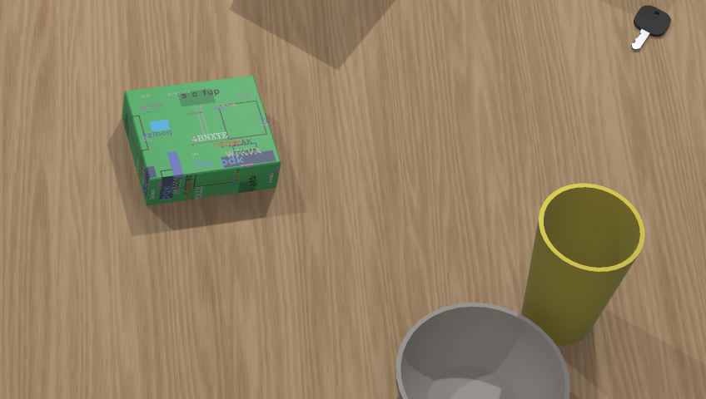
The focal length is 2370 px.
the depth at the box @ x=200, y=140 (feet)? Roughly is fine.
5 feet
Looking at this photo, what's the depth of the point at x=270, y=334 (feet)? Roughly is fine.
5 feet
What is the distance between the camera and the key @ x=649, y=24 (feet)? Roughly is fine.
6 feet
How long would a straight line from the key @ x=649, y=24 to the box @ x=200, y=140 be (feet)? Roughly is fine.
1 foot
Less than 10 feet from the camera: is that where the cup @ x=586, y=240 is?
Yes
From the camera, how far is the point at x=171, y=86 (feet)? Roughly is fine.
5 feet
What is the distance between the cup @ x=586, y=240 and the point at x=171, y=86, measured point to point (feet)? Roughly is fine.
1 foot
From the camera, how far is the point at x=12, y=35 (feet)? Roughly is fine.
5 feet
